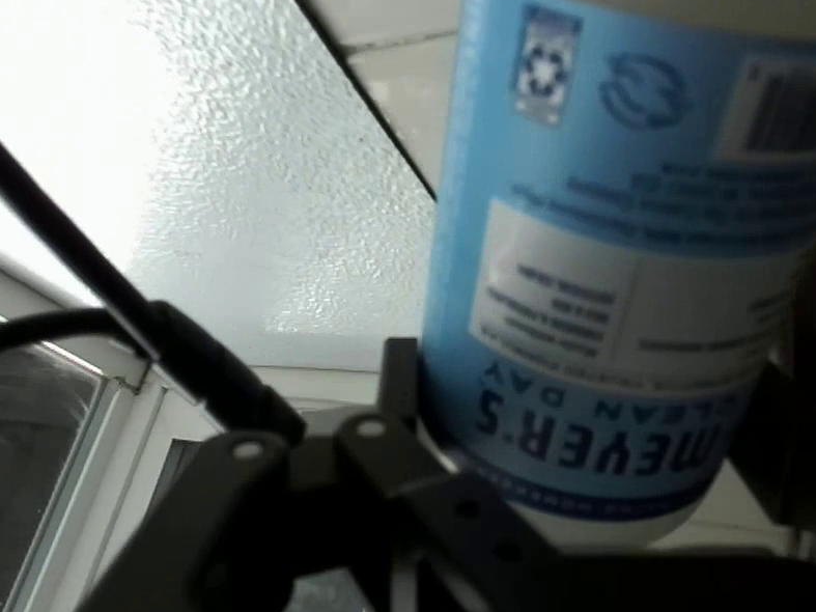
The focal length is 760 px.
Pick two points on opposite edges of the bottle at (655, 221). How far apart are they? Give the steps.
Actual span ≈ 5.8 cm
Opposite edges: (437, 195), (814, 241)
Apparent span = √((814 − 437)² + (241 − 195)²) = 380 px
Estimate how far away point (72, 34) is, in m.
0.24
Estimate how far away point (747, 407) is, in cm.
13.5
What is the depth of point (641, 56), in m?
0.09
